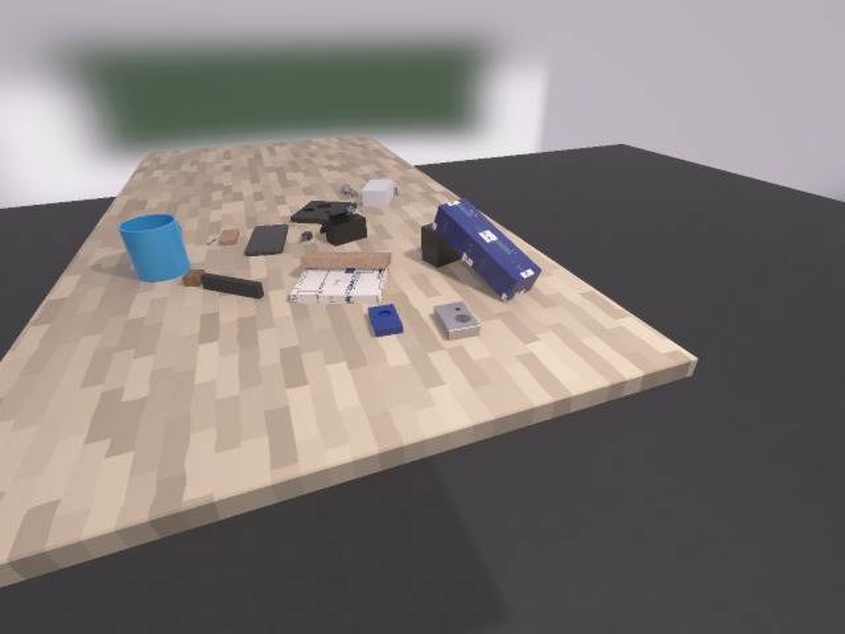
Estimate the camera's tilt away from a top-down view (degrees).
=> ~58°.
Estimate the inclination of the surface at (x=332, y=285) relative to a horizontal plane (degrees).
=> ~0°.
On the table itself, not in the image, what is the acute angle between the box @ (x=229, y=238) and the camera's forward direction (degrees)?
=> ~13°.
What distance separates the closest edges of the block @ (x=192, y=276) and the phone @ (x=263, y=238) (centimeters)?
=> ~10cm.
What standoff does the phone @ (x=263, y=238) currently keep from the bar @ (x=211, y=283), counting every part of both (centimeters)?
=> ~12cm.
